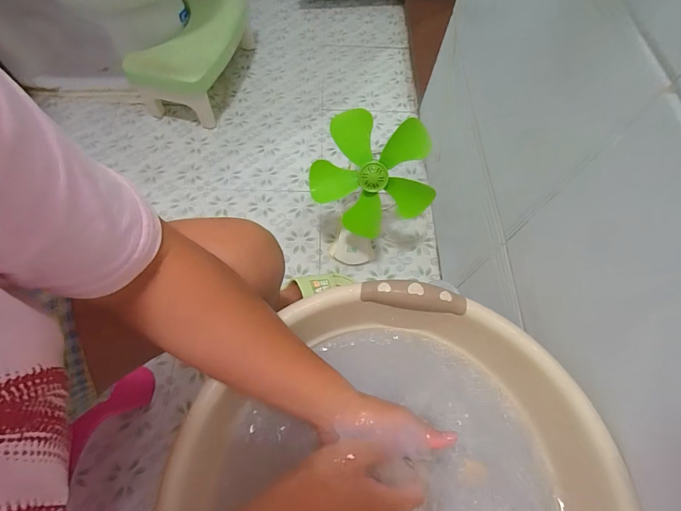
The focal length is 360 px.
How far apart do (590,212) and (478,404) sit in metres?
0.699

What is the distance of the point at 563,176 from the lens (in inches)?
35.15

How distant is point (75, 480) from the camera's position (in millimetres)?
673

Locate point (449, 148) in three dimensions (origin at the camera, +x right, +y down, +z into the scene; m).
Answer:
(0.317, -0.311, 1.038)

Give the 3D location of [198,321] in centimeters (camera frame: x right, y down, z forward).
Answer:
(-11.3, 5.2, 28.4)

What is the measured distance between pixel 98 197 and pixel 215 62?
0.838 meters

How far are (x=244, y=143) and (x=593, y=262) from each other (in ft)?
3.193

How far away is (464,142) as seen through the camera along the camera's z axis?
40.65 inches

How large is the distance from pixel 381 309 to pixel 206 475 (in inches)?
9.54

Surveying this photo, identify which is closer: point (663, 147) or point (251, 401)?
point (251, 401)

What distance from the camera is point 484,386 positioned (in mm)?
425

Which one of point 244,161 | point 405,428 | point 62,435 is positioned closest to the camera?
point 62,435

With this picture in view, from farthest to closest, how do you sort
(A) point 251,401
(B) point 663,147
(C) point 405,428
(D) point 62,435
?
(B) point 663,147, (A) point 251,401, (C) point 405,428, (D) point 62,435

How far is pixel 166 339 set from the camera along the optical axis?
0.930 feet

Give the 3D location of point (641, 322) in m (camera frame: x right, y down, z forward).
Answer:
(0.689, 0.153, 0.818)

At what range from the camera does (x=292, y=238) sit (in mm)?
905

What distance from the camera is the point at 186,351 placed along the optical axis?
0.947ft

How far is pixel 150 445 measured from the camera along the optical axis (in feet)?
2.284

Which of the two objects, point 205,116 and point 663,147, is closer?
point 663,147

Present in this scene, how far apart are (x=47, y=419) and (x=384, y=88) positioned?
46.01 inches

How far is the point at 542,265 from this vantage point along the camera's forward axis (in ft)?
3.081

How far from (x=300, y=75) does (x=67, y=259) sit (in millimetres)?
1112

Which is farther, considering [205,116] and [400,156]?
[205,116]
